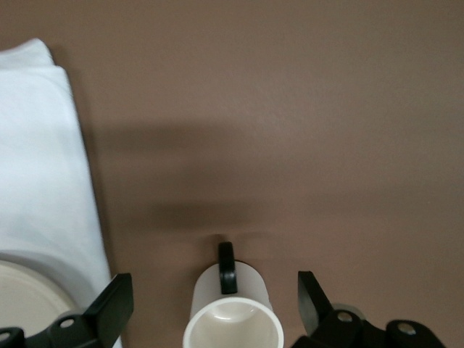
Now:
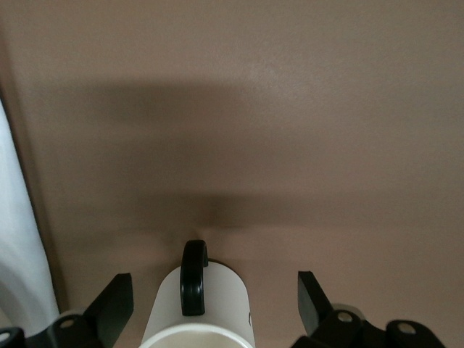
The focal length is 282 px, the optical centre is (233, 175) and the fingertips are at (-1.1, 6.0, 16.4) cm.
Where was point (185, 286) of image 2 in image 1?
[222, 273]
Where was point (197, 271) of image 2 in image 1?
[230, 262]
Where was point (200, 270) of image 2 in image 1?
[232, 262]
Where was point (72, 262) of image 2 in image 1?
[127, 267]
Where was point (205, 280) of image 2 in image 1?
[234, 273]
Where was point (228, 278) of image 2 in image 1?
[251, 272]
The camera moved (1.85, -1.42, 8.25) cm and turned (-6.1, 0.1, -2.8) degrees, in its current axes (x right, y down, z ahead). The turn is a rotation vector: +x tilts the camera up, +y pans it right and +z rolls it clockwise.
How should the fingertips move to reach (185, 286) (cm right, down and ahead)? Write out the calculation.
Match in image 1: (222, 273)
Lens distortion: small
With the camera's turn undone = (222, 273) rotated by (6.1, -0.1, 2.8) degrees = (218, 240)
Shift in y = 240 - 286 = -46 px
Pixels from centre = 240 - 175 = 65 px
Depth = (focal length * move down - pixels from centre * move ahead) / shift = (282 * (-1.42) - 65 * 8.25) / (-46) = (-400.44 - 536.25) / (-46) = -936.69 / (-46) = 20.4 cm
Right of the camera = (x - centre x) * depth / focal length = (185 - 233) * 20.4 / 282 = -3.5 cm
Down from the camera = (y - centre y) * depth / focal length = (286 - 175) * 20.4 / 282 = 8.0 cm
Offset = (right, down, depth) - fingertips = (-3.5, 8.0, 20.4) - (-1.1, 6.0, 16.4) = (-2.4, 2.0, 4.0) cm
If I closed now, would that point be between the fingertips? no
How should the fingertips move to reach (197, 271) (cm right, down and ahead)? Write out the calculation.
Match in image 1: (230, 262)
Lens distortion: small
With the camera's turn undone = (230, 262) rotated by (6.1, -0.1, 2.8) degrees = (226, 230)
Shift in y = 230 - 271 = -41 px
Pixels from centre = 230 - 175 = 55 px
Depth = (focal length * move down - pixels from centre * move ahead) / shift = (282 * (-1.42) - 55 * 8.25) / (-41) = (-400.44 - 453.75) / (-41) = -854.19 / (-41) = 20.8 cm
Right of the camera = (x - centre x) * depth / focal length = (197 - 233) * 20.8 / 282 = -2.7 cm
Down from the camera = (y - centre y) * depth / focal length = (271 - 175) * 20.8 / 282 = 7.1 cm
Offset = (right, down, depth) - fingertips = (-2.7, 7.1, 20.8) - (-1.1, 6.0, 16.4) = (-1.6, 1.1, 4.4) cm
If I closed now, would that point be between the fingertips? no
